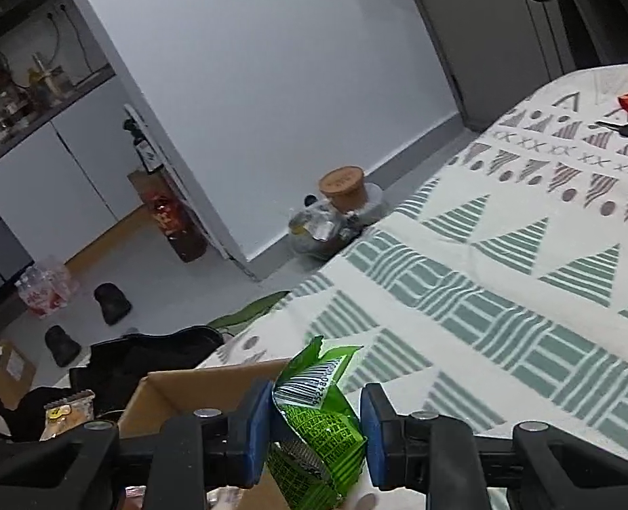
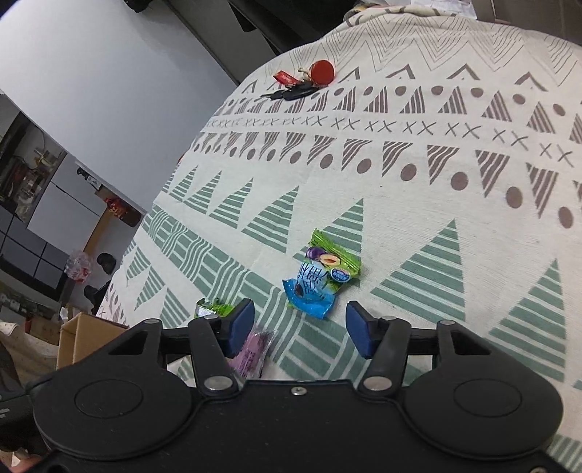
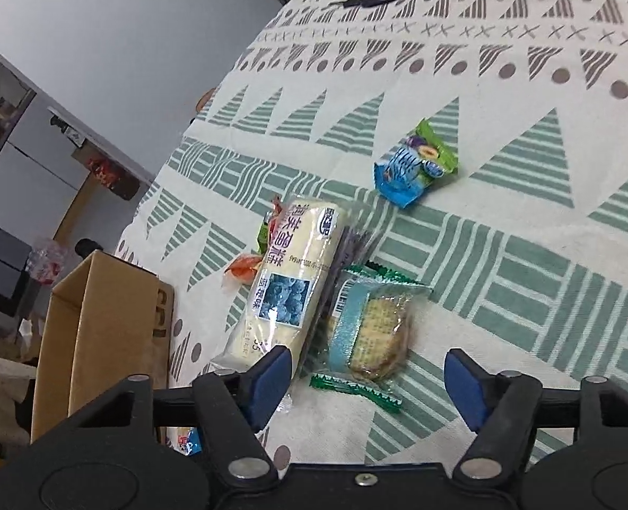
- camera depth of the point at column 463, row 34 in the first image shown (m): 1.50
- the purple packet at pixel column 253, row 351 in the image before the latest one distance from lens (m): 0.20
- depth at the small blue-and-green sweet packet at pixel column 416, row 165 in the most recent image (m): 0.25
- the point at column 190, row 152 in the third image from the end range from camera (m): 1.39
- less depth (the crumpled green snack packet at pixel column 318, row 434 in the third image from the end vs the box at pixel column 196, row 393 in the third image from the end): crumpled green snack packet
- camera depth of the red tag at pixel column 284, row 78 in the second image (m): 0.43
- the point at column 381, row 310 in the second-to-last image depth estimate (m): 0.18
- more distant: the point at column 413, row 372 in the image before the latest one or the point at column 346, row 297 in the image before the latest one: point at column 346, row 297 in the image before the latest one
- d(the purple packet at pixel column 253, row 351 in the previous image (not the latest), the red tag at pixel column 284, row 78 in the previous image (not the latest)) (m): 0.44
